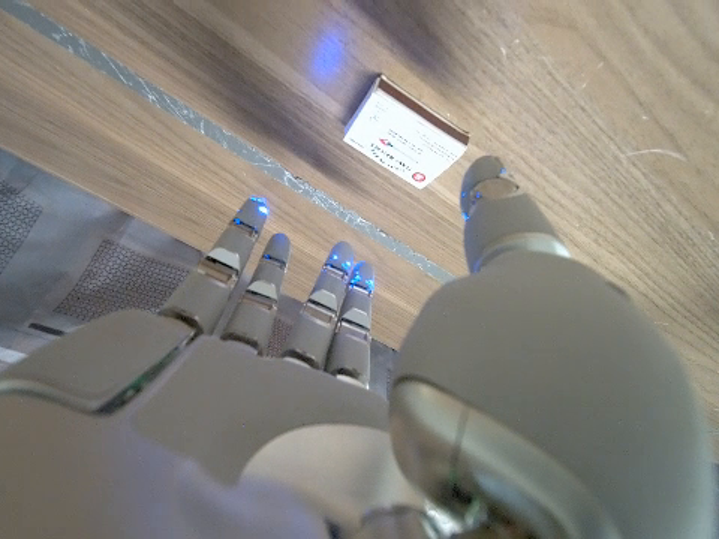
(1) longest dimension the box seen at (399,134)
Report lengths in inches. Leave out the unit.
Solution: 2.1
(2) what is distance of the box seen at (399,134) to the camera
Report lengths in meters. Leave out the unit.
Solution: 0.165
